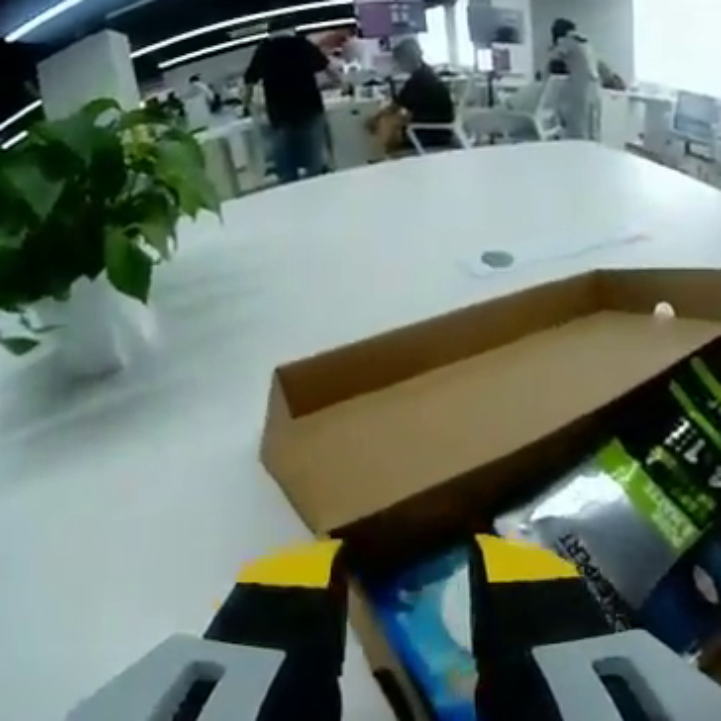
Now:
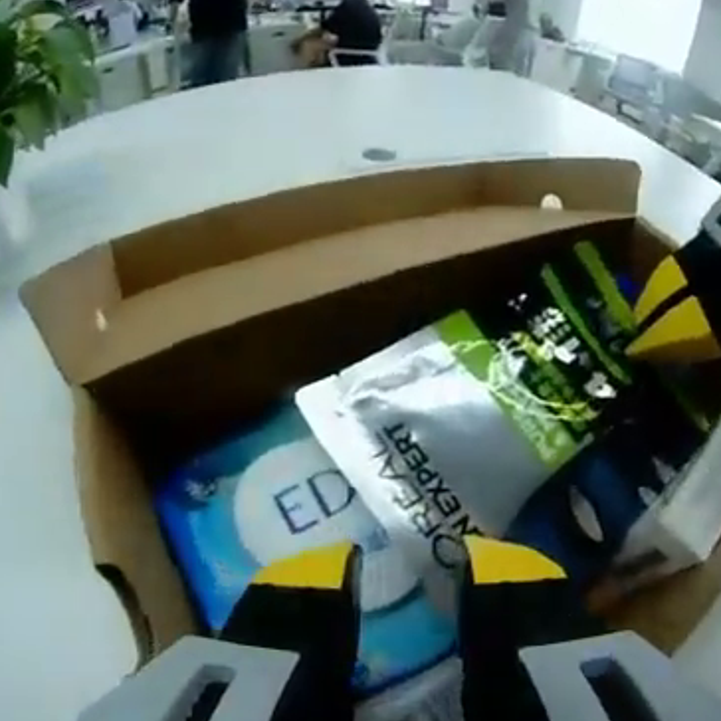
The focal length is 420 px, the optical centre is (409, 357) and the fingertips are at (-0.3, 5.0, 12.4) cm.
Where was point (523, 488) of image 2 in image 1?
[658, 571]
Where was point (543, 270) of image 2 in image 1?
[671, 384]
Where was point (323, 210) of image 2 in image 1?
[470, 332]
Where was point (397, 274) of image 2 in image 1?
[571, 422]
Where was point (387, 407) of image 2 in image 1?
[561, 522]
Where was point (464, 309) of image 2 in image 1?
[616, 437]
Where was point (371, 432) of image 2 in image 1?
[549, 543]
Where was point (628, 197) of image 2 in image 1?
out of view
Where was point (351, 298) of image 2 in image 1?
[536, 443]
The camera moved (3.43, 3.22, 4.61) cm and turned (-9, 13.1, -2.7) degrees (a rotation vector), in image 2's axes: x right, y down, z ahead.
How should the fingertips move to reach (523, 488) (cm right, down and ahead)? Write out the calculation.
Same point in image 1: (658, 571)
Lens distortion: too large to triangulate
Estimated depth ≈ 14.3 cm
Right of the camera ≈ 4.1 cm
Down from the camera ≈ 4.8 cm
From the fingertips = (right, down, depth) − fingertips = (4.1, 4.8, 14.3) − (-0.3, 5.0, 12.4) = (4.4, -0.2, 1.9) cm
If I closed now, would that point be between the fingertips? no
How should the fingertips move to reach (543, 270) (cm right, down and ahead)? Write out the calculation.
Same point in image 1: (671, 384)
Lens distortion: too large to triangulate
Estimated depth ≈ 19.3 cm
Right of the camera ≈ 6.5 cm
Down from the camera ≈ -4.2 cm
From the fingertips = (right, down, depth) − fingertips = (6.5, -4.2, 19.3) − (-0.3, 5.0, 12.4) = (6.8, -9.2, 6.9) cm
If I closed now, would that point be between the fingertips? no
